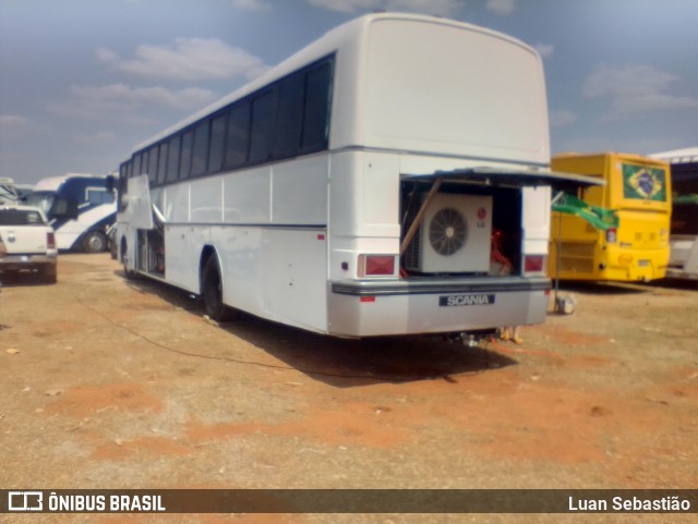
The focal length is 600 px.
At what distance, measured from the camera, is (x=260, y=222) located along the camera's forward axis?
7.50 meters

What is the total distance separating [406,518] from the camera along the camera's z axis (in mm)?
3531

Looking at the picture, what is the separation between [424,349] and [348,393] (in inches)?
86.9

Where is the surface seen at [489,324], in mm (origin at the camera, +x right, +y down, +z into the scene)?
(1499, 665, 6398)

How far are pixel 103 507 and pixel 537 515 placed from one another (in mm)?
2633

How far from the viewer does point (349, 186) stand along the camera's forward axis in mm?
5656

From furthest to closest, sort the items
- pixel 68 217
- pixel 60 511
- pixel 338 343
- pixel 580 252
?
1. pixel 68 217
2. pixel 580 252
3. pixel 338 343
4. pixel 60 511

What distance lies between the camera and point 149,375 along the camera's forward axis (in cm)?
642

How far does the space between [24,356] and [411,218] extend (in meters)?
4.90

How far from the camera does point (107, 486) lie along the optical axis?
12.8 feet

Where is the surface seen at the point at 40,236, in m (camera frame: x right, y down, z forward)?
(-7.18, -0.58, 13.94)

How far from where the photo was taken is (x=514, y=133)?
21.7 feet

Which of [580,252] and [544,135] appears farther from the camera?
[580,252]

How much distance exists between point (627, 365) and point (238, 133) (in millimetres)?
5838

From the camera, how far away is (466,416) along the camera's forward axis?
209 inches

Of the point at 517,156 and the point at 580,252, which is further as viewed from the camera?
the point at 580,252

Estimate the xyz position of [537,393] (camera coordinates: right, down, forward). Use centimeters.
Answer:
(189, 133, 602)

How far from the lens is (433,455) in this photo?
4.43 metres

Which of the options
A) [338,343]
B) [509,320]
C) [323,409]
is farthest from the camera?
[338,343]

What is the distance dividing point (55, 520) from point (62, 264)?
61.6 ft

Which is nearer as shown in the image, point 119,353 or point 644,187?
point 119,353

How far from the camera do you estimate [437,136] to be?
609 centimetres

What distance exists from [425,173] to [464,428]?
97.8 inches
